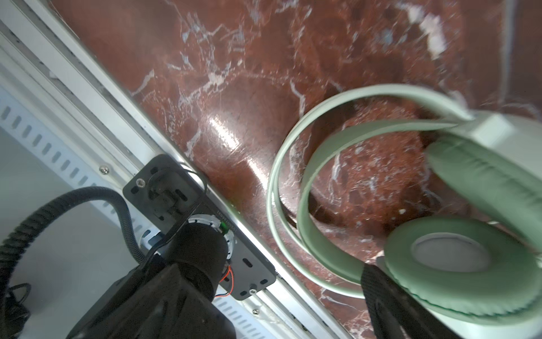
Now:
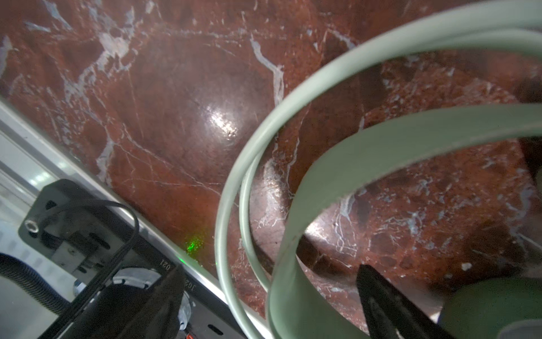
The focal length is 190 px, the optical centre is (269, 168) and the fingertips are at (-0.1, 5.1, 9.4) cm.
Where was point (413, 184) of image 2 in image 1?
[371, 160]
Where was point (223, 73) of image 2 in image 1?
[273, 97]
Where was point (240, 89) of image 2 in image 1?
[281, 106]
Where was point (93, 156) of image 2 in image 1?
[185, 140]
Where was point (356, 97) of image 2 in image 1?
[341, 112]
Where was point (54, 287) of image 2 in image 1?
[134, 231]
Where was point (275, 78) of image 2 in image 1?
[300, 101]
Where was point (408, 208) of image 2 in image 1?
[368, 174]
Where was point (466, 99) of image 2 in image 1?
[393, 116]
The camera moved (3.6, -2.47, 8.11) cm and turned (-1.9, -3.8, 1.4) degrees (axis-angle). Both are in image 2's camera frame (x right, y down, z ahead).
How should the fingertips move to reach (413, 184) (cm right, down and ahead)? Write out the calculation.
Match in image 1: (371, 160)
Lens distortion: small, but non-square pixels can throw off triangulation
Depth ~ 10.4 cm
Right of the camera = (x - centre x) * depth / focal length = (413 - 269) * 10.4 / 190 = 7.9 cm
Down from the camera = (y - centre y) * depth / focal length = (184 - 168) * 10.4 / 190 = 0.9 cm
From the fingertips = (right, down, depth) - fingertips = (7.9, 0.9, 10.4) - (-0.1, 5.1, 9.4) = (8.0, -4.2, 1.0) cm
Between the fingers? no
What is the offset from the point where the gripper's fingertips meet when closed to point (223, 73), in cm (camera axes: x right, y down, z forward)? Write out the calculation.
Match in image 1: (273, 97)
Lens distortion: small
Corrected for the turn = (273, 97) rotated by (1.9, 3.8, -1.4) degrees = (284, 89)
Shift in x = 284 - 223 = 61 px
Pixels from centre = 284 - 269 = 15 px
Depth = (focal length * move right - pixels from centre * move ahead) / shift = (190 * 3.6 - 15 * 8.11) / 61 = (684 - 121.65) / 61 = 562.35 / 61 = 9.2 cm
Right of the camera ~ -2.3 cm
Down from the camera ~ -4.3 cm
From the fingertips = (right, down, depth) - fingertips = (-2.3, -4.3, 9.2) - (-0.1, 5.1, 9.4) = (-2.2, -9.4, -0.2) cm
Between the fingers? no
